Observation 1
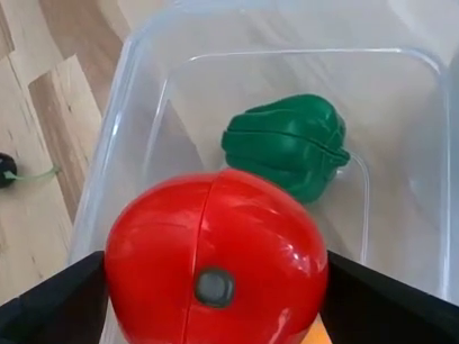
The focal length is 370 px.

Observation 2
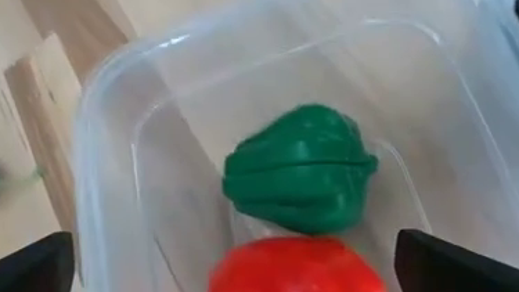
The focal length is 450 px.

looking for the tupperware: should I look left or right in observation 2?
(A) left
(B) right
B
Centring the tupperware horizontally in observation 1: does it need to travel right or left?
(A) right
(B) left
A
